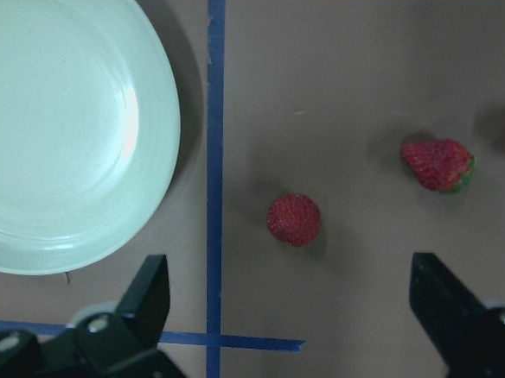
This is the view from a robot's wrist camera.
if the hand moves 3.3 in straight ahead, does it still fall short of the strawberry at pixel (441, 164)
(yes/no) No.
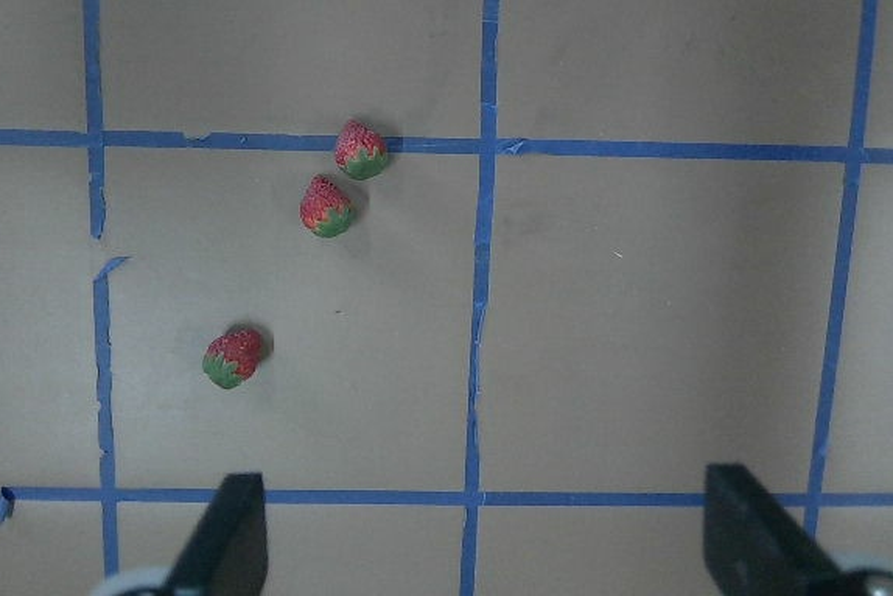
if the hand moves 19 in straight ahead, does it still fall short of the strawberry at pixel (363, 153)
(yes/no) No.
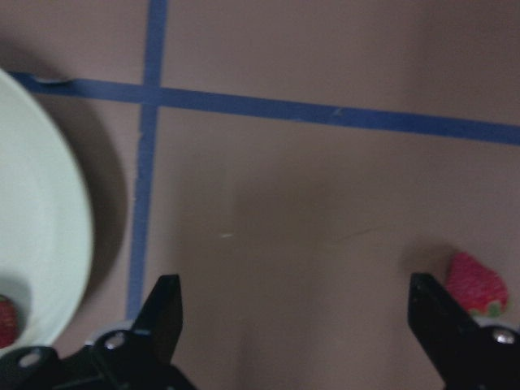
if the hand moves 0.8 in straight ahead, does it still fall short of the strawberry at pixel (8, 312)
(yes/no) Yes.
